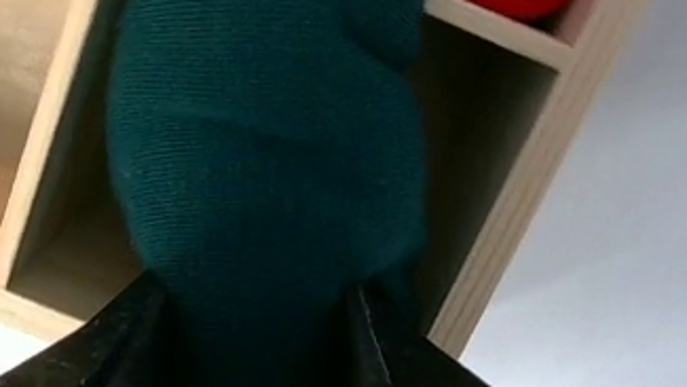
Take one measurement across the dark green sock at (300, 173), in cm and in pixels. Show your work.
Physical span ≈ 4.7 cm
Edges: (110, 173), (423, 173)
Span in pixels = 423 - 110 = 313 px
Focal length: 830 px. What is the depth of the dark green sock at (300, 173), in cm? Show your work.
Depth = focal length * physical span / span in pixels = 830 * 4.7 / 313 = 12.5 cm
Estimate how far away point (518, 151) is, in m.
0.134
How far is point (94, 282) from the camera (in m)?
0.159
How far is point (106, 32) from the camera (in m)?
0.142
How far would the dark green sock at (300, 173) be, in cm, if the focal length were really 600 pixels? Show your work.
Depth = focal length * physical span / span in pixels = 600 * 4.7 / 313 = 9.0 cm
